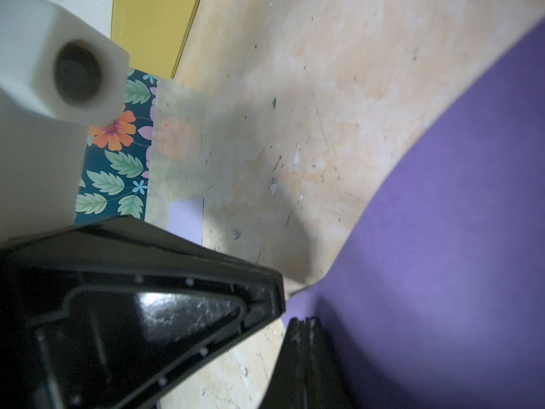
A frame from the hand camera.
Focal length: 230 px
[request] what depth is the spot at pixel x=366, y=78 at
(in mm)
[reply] Depth: 75 millimeters.
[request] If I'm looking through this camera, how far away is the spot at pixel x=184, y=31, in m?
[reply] Depth: 0.299 meters.
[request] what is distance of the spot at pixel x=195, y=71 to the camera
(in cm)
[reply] The depth is 23.4 centimeters.
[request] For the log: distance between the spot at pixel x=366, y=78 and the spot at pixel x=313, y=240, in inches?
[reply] Around 2.3 inches, point to point.
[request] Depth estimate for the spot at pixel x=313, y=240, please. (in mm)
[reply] Looks like 94 millimeters.
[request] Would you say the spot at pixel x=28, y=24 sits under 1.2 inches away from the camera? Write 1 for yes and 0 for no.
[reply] 0
